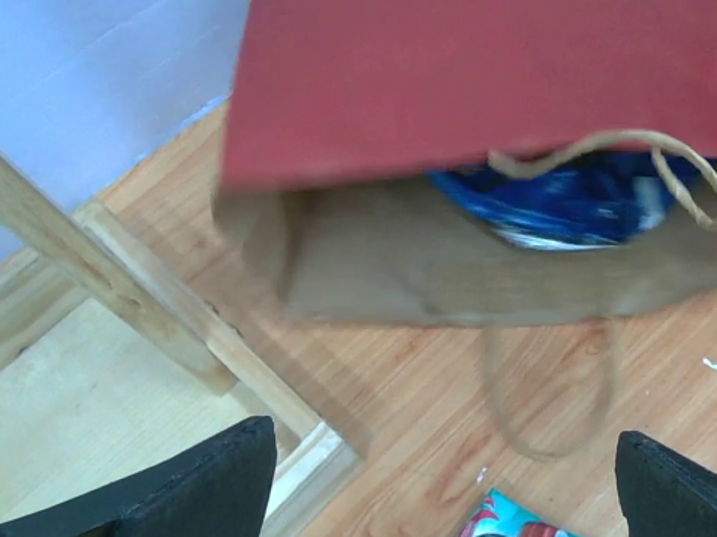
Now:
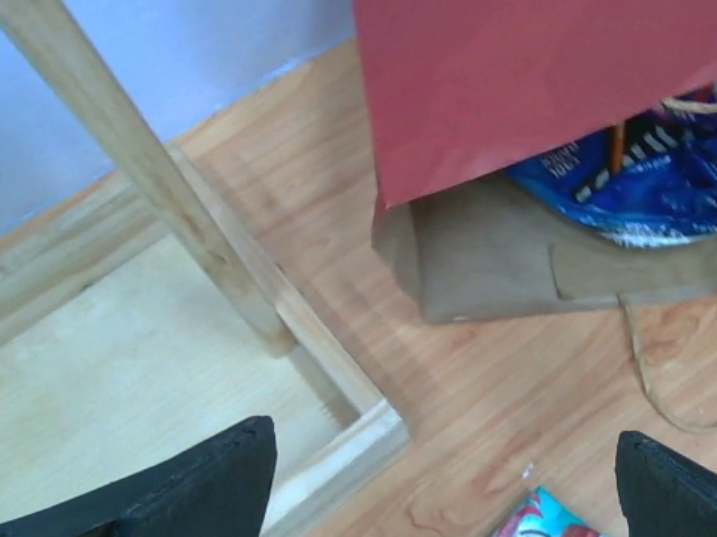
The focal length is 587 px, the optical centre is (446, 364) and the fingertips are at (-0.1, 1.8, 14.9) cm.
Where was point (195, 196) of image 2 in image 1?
[93, 244]
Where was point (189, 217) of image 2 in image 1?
[89, 265]
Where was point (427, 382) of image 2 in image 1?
[372, 400]
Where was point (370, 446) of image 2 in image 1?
[314, 470]
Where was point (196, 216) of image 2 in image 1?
[97, 262]
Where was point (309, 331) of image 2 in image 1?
[242, 365]
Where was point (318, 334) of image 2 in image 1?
[252, 367]
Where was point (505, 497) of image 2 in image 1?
[461, 504]
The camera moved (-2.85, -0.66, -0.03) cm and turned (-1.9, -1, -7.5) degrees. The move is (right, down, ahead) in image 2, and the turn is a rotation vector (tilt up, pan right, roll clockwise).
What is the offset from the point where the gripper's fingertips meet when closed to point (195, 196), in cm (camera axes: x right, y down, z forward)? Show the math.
Match in image 1: (93, 244)
Lens distortion: small
Without the rotation = (93, 244) rotated by (1.9, 1, 7.5) degrees = (124, 180)
Parallax in x = 124 - 195 = -71 px
Pixels from centre = 124 - 446 = -322 px
Depth = (focal length · move right - pixels from centre · move ahead) / parallax = (587 · (-2.85) - (-322) · (-0.03)) / (-71) = (-1672.95 - 9.66) / (-71) = -1682.61 / (-71) = 23.7 cm
Right of the camera = (x - centre x) · depth / focal length = (195 - 446) · 23.7 / 587 = -10.1 cm
Down from the camera = (y - centre y) · depth / focal length = (196 - 364) · 23.7 / 587 = -6.8 cm
Offset = (right, down, depth) - fingertips = (-10.1, -6.8, 23.7) - (-0.1, 1.8, 14.9) = (-10.0, -8.6, 8.8) cm
Between the fingers? no
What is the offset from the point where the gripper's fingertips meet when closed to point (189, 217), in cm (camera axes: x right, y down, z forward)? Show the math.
Match in image 1: (89, 265)
Lens distortion: small
Without the rotation = (89, 265) rotated by (1.9, 1, 7.5) degrees = (117, 201)
Parallax in x = 117 - 189 = -72 px
Pixels from centre = 117 - 446 = -329 px
Depth = (focal length · move right - pixels from centre · move ahead) / parallax = (587 · (-2.85) - (-329) · (-0.03)) / (-72) = (-1672.95 - 9.87) / (-72) = -1682.82 / (-72) = 23.4 cm
Right of the camera = (x - centre x) · depth / focal length = (189 - 446) · 23.4 / 587 = -10.2 cm
Down from the camera = (y - centre y) · depth / focal length = (217 - 364) · 23.4 / 587 = -5.9 cm
Offset = (right, down, depth) - fingertips = (-10.2, -5.9, 23.4) - (-0.1, 1.8, 14.9) = (-10.1, -7.7, 8.5) cm
Between the fingers? no
